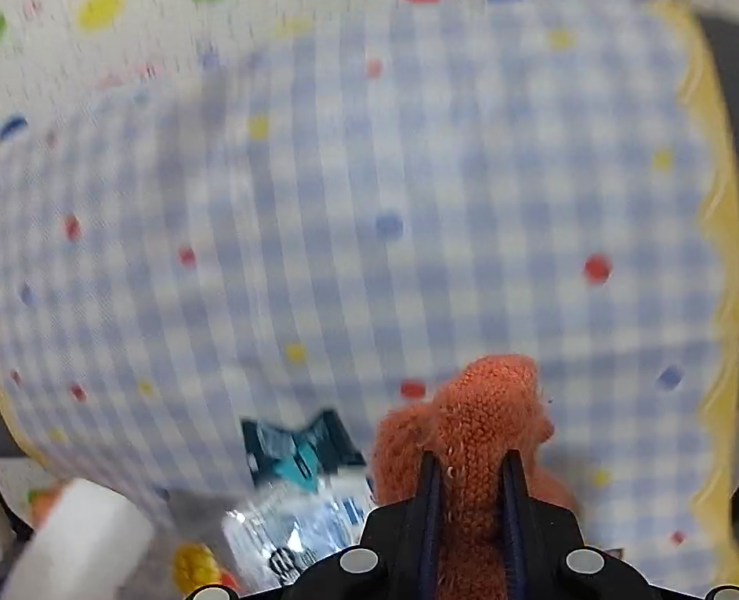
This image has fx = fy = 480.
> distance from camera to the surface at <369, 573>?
7.2 cm.
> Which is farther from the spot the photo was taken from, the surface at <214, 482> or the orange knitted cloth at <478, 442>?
The surface at <214, 482>.
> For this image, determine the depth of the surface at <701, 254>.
23.3 cm.
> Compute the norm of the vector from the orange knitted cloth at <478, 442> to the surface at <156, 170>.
26.2 cm.
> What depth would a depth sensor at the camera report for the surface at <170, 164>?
27.9 cm.
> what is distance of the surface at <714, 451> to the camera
25.3 cm.
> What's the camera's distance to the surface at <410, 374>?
28.6 cm.
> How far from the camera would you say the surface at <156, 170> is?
27.8 cm.
